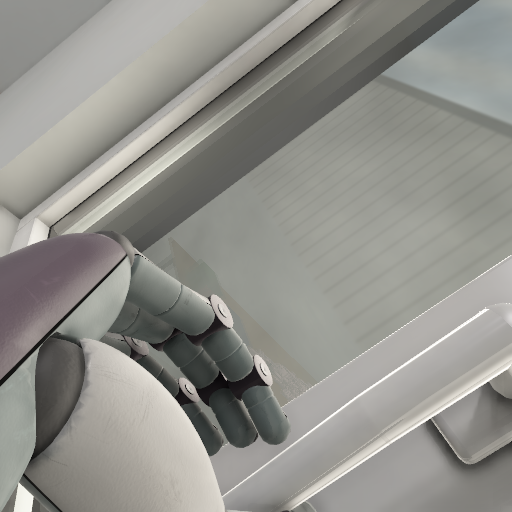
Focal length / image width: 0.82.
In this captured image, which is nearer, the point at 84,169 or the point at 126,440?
the point at 126,440

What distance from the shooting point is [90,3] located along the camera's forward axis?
7.261ft

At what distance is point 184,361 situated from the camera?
0.602 ft

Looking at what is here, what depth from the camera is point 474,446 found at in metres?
0.15

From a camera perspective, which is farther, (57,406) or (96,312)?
(96,312)

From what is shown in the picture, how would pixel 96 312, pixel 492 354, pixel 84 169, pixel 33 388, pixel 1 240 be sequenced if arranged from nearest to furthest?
pixel 33 388 < pixel 96 312 < pixel 492 354 < pixel 1 240 < pixel 84 169

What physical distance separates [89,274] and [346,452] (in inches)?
3.67

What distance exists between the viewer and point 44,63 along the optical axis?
1928 mm

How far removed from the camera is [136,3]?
1337mm

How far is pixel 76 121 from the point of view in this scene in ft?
2.38

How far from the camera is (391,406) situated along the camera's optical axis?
12.9 centimetres

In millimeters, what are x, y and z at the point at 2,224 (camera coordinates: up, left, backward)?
(55, 439, -731)

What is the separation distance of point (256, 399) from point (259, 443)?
0.246ft

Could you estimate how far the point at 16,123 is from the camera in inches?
40.65

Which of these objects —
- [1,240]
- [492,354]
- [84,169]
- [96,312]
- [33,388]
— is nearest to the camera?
[33,388]

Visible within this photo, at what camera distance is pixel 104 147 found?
2.496ft

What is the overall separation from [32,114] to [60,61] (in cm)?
67.2

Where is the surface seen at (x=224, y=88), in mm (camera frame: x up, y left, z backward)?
(284, 53, -714)

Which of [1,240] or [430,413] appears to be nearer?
[430,413]

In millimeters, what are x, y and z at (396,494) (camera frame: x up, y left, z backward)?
(-90, -53, -159)

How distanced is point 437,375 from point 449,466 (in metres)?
0.05

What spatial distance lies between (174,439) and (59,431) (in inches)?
0.86

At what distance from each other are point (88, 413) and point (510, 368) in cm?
12.1
